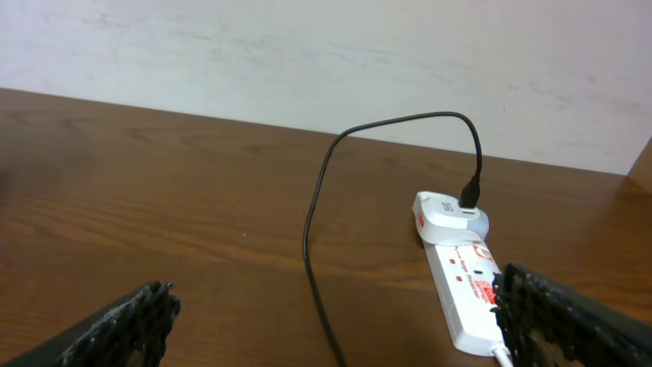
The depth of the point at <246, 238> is 349mm.
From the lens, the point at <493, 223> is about 425mm away.
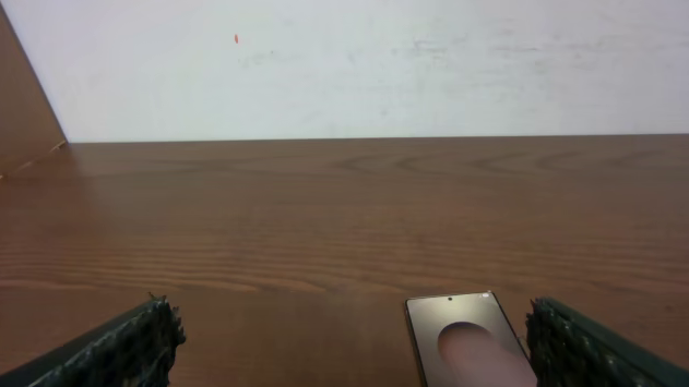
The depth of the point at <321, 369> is 258mm.
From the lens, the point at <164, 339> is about 90mm away.
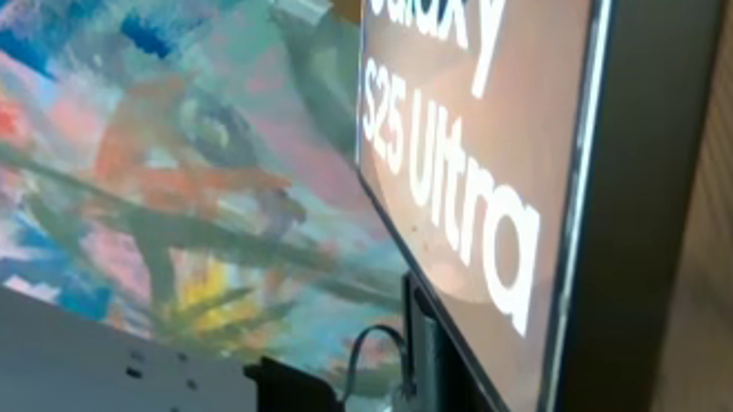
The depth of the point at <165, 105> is 954mm.
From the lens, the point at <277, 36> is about 875mm away.
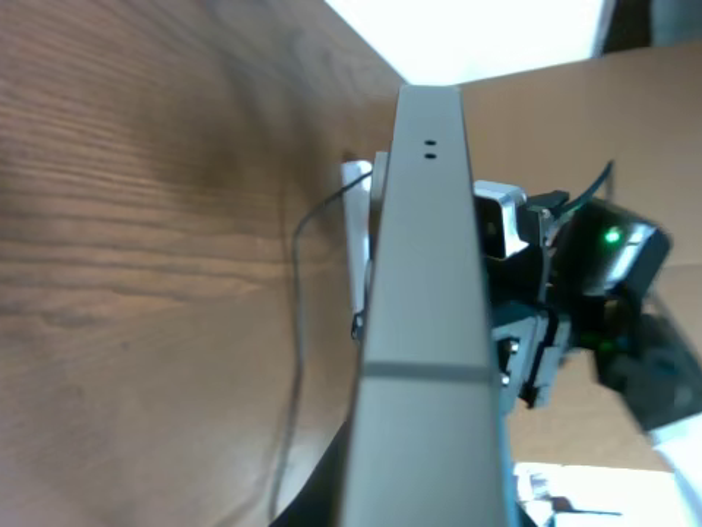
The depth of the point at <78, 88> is 296mm.
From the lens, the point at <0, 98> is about 257mm away.
